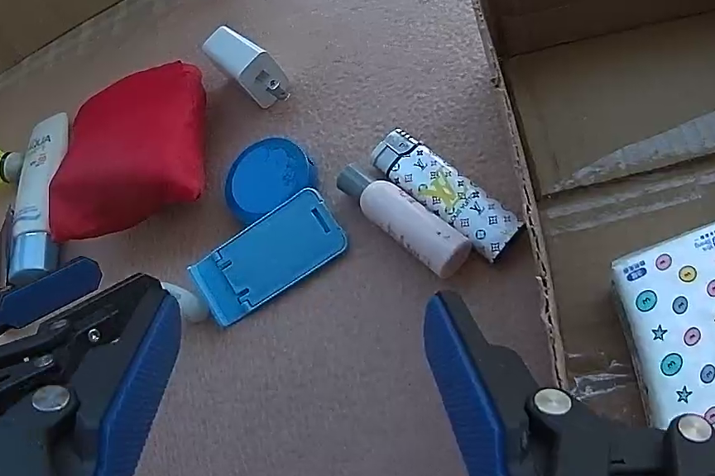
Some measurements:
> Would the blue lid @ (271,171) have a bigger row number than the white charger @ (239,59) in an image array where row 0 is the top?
yes
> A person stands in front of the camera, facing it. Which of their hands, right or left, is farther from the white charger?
left
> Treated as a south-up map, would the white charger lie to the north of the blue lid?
no
